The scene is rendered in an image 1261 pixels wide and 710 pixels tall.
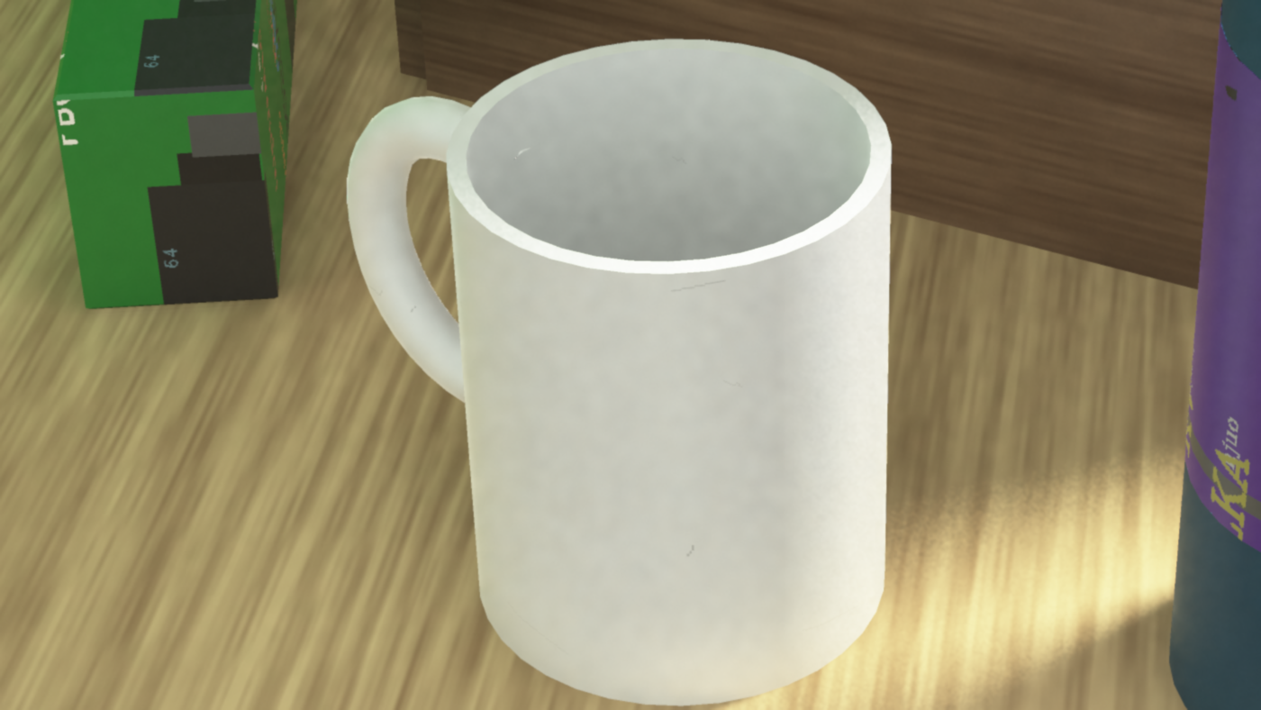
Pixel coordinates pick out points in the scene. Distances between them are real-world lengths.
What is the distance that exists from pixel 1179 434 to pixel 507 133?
0.135 metres

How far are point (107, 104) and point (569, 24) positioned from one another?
103 mm

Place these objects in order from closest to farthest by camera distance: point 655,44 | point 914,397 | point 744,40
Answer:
1. point 655,44
2. point 914,397
3. point 744,40

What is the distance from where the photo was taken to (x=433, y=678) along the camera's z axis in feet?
1.677

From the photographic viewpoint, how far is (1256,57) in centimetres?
42.9

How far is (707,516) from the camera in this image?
483mm

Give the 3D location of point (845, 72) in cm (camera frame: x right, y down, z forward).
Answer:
(4.0, -5.3, 60.6)

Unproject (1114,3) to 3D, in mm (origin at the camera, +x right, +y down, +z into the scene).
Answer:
(85, -62, 569)

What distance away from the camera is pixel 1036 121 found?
59.1 centimetres

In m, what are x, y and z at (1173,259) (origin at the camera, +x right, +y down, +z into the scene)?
(0.100, -0.017, 0.592)

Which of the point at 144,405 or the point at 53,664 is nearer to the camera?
the point at 53,664

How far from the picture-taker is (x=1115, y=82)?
1.896ft

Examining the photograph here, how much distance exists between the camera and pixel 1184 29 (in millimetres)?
565

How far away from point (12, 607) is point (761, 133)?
0.476 feet

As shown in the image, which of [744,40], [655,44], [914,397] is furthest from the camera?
[744,40]

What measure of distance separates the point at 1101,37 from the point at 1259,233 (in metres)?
0.139

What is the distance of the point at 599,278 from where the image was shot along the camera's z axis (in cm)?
46.0

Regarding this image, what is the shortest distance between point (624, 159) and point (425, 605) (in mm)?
80

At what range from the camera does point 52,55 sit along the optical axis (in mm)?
678

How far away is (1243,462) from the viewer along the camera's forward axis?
1.516ft

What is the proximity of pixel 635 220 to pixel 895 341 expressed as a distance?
0.075 metres

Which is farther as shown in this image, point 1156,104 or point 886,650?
point 1156,104
